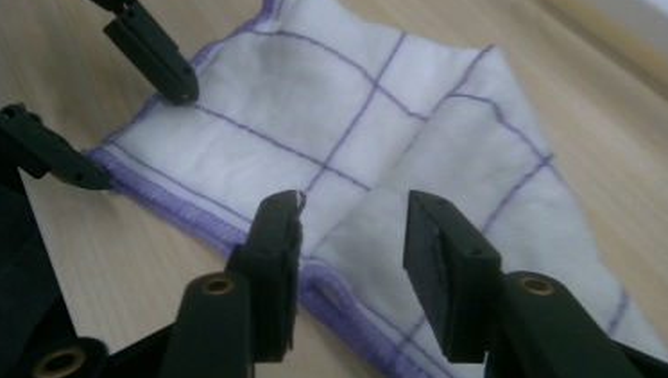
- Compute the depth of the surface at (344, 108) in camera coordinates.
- 176 millimeters or so.
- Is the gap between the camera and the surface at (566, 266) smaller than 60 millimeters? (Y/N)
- N.
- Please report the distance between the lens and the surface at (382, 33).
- Somewhere near 193 millimeters.
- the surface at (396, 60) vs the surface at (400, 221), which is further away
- It would be the surface at (396, 60).
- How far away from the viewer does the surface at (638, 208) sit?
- That's 159 millimeters.
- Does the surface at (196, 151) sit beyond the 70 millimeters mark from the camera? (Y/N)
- Y.
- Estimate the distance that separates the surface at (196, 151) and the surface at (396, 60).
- approx 102 millimeters
